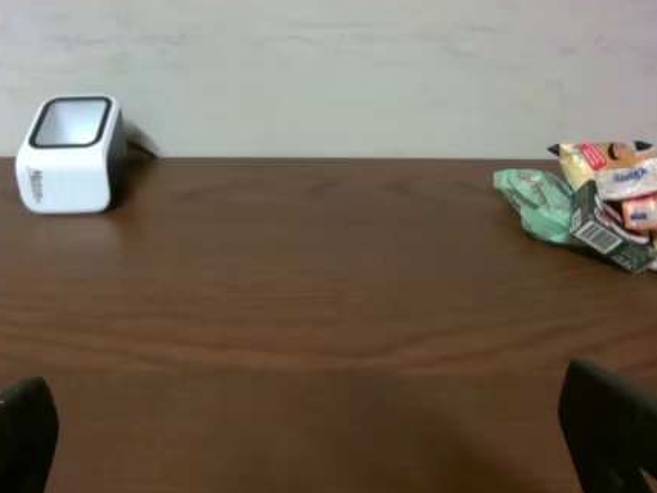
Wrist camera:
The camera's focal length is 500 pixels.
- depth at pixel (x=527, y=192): 486 mm
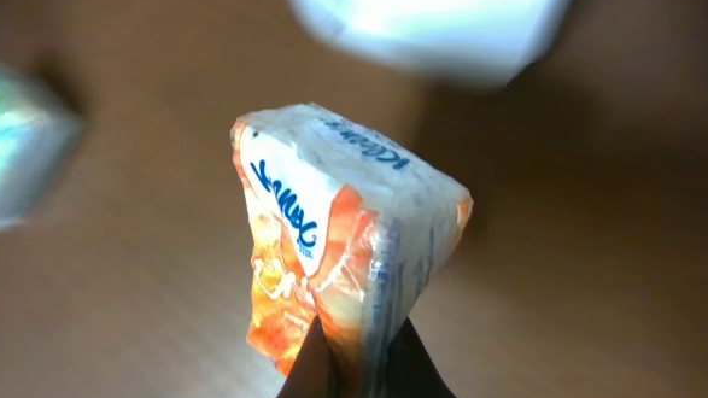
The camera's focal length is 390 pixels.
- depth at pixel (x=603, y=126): 151 mm
